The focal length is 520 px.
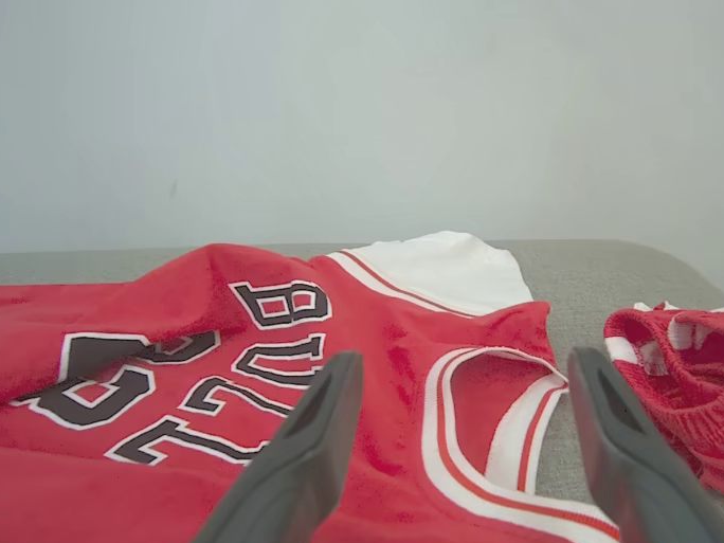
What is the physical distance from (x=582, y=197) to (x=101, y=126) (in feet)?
1.67

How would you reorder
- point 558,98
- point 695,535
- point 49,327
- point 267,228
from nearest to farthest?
point 695,535
point 49,327
point 558,98
point 267,228

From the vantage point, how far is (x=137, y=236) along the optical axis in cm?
63.6

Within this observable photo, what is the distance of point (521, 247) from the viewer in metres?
0.45

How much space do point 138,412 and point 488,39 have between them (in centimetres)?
47.3

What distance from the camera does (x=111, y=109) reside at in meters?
0.59

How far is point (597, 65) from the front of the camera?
1.777 ft

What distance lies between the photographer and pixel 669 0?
512 mm

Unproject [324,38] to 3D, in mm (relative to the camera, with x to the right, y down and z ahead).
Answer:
(-31, -221, 554)

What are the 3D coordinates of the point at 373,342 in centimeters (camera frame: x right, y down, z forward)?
(0.6, 3.7, 28.0)

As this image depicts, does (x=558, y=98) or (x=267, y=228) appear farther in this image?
(x=267, y=228)

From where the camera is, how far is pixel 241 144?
1.952ft

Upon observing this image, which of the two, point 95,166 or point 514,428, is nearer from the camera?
point 514,428

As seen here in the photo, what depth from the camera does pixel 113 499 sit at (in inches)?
7.18

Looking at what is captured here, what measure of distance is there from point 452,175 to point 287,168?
0.18m

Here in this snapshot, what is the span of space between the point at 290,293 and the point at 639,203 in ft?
1.60

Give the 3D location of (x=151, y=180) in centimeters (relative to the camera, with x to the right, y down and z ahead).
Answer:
(-21.0, -9.0, 61.3)

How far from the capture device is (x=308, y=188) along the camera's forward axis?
60.9 centimetres

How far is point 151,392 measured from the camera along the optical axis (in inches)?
10.39

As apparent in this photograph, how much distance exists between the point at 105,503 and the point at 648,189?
616mm

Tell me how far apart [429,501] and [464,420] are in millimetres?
56

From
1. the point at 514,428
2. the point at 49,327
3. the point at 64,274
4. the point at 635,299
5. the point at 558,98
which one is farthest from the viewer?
the point at 558,98

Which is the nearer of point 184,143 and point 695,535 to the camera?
point 695,535
